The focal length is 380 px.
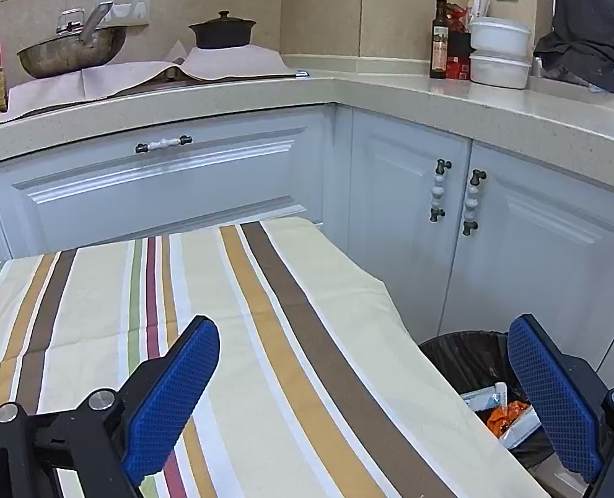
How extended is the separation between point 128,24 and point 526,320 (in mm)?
1275

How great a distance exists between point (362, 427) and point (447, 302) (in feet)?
1.752

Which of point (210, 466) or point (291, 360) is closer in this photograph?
point (210, 466)

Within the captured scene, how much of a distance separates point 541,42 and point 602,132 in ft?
2.259

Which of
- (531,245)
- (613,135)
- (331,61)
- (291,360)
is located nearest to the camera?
(291,360)

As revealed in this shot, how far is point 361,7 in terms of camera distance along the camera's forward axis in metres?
0.846

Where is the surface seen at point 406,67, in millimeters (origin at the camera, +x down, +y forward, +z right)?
(-523, 984, 276)

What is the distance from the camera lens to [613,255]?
0.401m

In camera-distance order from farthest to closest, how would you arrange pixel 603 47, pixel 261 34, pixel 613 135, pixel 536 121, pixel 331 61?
pixel 261 34
pixel 331 61
pixel 603 47
pixel 536 121
pixel 613 135

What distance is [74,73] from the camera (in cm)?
69.9

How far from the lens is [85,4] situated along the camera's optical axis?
874 millimetres

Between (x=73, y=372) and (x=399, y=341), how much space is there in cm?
30.7

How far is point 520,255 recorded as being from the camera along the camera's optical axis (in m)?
0.545

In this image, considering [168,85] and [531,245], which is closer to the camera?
[531,245]

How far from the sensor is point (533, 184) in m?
0.490

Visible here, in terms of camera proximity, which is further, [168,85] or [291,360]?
[168,85]

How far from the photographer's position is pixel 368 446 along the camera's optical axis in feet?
0.795

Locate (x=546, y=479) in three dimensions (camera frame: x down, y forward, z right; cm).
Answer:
(49.8, 56.9, 46.5)

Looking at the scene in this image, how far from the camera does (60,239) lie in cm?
67.6

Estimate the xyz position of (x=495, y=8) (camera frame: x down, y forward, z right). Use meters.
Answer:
(-0.751, 0.914, 0.568)

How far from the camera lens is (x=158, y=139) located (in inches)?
27.63

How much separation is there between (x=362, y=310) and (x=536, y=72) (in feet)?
3.177

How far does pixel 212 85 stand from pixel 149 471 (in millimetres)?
760
